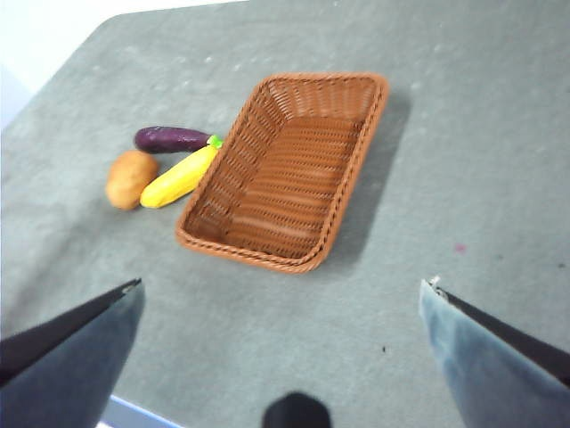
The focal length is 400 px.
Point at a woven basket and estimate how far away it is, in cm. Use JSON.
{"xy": [265, 207], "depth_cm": 51.4}
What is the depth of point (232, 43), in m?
0.768
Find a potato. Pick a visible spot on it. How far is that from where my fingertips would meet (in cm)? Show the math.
Where the fingertips would meet: pixel (291, 290), depth ≈ 13.4 cm
Potato: pixel (134, 169), depth ≈ 56.7 cm
Ahead = object depth − fingertip depth = 56.7 − 13.4 = 43.3 cm
Right of the fingertips ≈ -22.2 cm
Down from the fingertips ≈ -8.6 cm
Straight-line distance = √(ahead² + right² + down²) = √(43.3² + (-22.2)² + (-8.6)²) = 49.4 cm
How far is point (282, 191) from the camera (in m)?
0.520
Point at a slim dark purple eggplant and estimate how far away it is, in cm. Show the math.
Pixel: (155, 138)
Opposite edges: (172, 127), (172, 152)
Apparent size = 152 − 127 = 25 px
Real size ≈ 3.7 cm
Distance = focal length × real size ÷ apparent size = 400 × 3.7 ÷ 25 = 59.2 cm
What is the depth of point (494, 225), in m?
0.422
